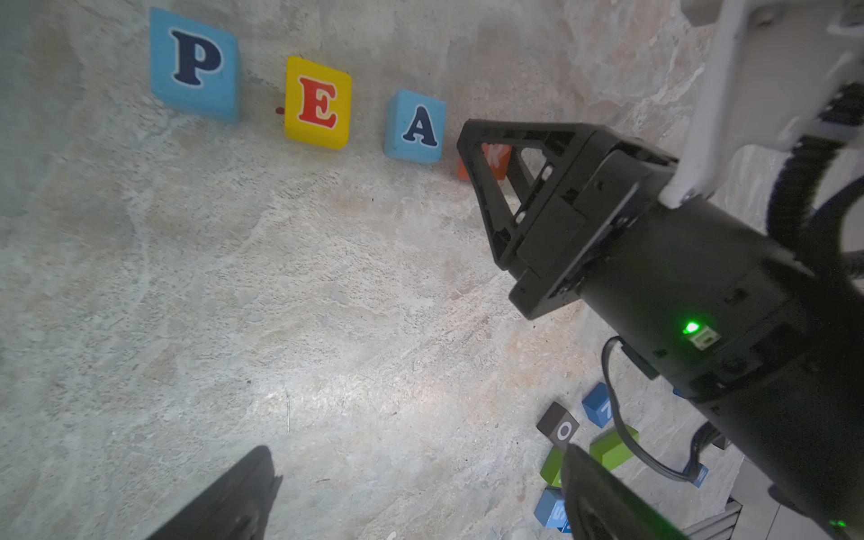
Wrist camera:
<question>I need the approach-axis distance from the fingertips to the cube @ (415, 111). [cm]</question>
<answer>11.8 cm</answer>
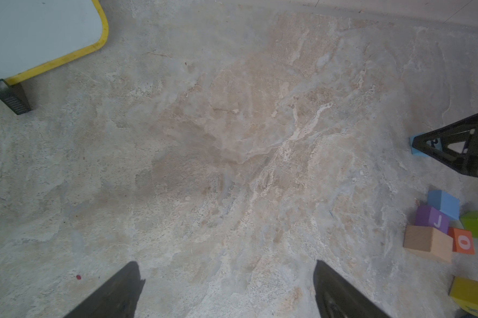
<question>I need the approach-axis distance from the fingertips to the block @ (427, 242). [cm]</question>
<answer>8.8 cm</answer>
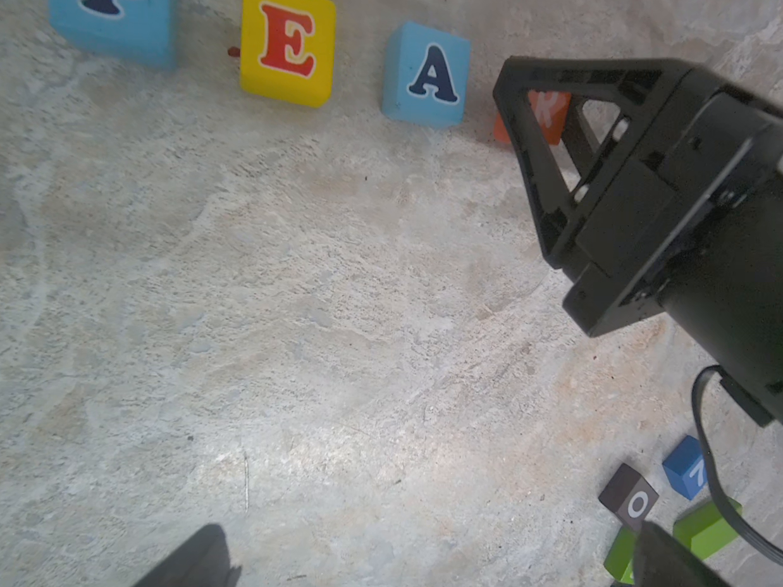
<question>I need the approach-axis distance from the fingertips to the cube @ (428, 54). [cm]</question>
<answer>11.6 cm</answer>
